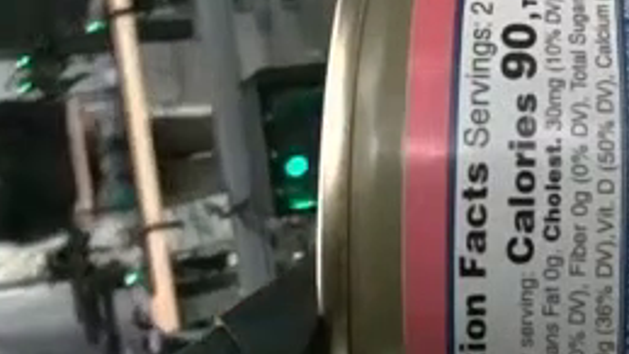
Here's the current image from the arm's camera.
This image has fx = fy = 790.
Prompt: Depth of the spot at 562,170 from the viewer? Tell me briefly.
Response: The spot at 562,170 sits 0.07 metres from the camera.

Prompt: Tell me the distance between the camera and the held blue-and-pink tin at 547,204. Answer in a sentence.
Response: The z-distance from the camera to the held blue-and-pink tin at 547,204 is 0.07 metres.

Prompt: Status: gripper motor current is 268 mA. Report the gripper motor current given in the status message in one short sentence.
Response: The gripper motor current is 268 mA.

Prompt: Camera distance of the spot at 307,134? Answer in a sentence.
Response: The spot at 307,134 lies at roughly 2.72 metres from the camera.

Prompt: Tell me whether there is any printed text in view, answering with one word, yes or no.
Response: Yes

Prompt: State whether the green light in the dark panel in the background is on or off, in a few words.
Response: It is on.

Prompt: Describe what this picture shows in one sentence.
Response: A close-up of a metal can with a pink band and a printed nutrition label fills the right side, in front of a blurry, cluttered background with glowing green lights.

